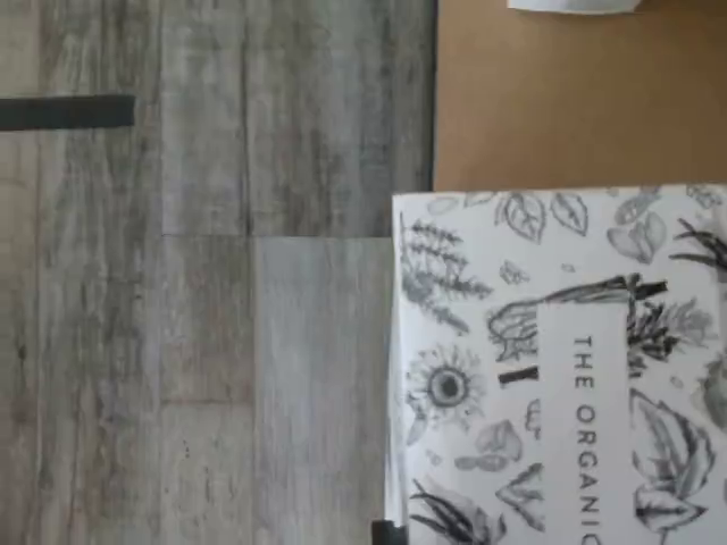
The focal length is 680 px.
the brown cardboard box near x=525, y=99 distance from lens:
321 mm
